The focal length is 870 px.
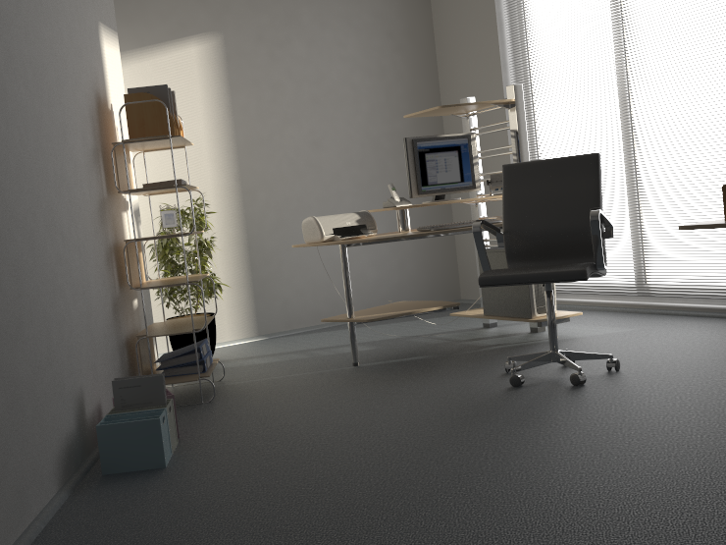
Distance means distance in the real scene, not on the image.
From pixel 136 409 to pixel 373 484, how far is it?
117cm

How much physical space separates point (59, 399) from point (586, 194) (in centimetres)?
263

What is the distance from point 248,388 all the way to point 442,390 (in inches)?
45.0

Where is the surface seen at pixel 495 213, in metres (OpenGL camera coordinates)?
(1.07, 0.48, -7.09)

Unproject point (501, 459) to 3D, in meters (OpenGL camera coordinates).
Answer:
(0.47, -0.64, -3.01)

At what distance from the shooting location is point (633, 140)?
606cm

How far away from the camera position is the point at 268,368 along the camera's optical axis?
5284 millimetres

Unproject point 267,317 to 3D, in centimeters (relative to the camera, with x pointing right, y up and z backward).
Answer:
(-74, -35, -666)

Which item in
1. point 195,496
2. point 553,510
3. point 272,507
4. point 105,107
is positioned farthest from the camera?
point 105,107

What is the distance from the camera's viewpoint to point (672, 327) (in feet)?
17.3

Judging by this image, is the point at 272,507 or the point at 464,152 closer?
the point at 272,507

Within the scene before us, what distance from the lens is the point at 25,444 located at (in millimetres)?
2746

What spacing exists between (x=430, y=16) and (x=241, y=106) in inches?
77.4

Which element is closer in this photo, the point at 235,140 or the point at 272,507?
the point at 272,507

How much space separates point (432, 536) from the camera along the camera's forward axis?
7.79 ft

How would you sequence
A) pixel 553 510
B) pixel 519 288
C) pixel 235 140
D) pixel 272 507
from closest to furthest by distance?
pixel 553 510, pixel 272 507, pixel 519 288, pixel 235 140

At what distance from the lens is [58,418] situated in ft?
10.3

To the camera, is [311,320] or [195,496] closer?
[195,496]

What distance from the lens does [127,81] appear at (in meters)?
6.08

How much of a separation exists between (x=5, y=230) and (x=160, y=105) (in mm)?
1891

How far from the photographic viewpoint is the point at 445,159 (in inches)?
217

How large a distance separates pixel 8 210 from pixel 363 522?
60.2 inches

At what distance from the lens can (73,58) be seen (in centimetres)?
400
